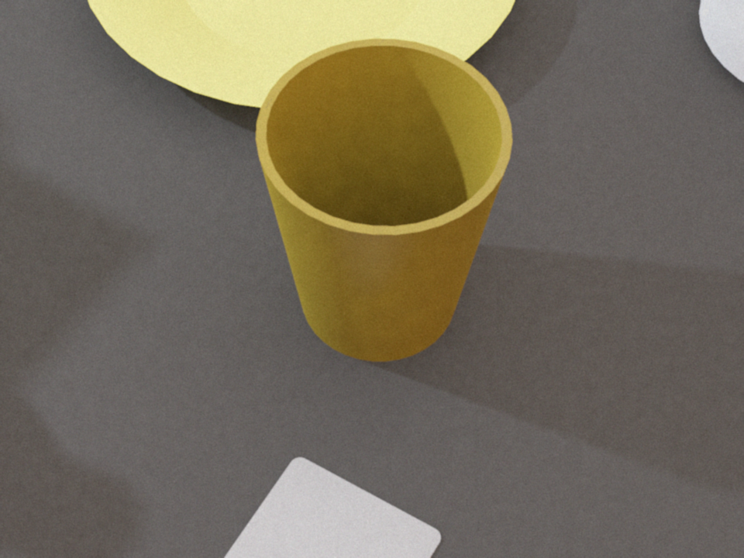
The distance from the camera to the cup at 382,169 is 50 cm.
The depth at point 39,551 is 46 cm.
Point 394,137 and point 356,29 are 10 cm apart.
The range from the camera to point 356,29 is 58 cm.
From the lens, point 231,89 is about 54 cm away.
Looking through the camera, point 385,125 is about 49 cm away.
The segment joining the cup at 382,169 and point 231,89 has a length of 8 cm.
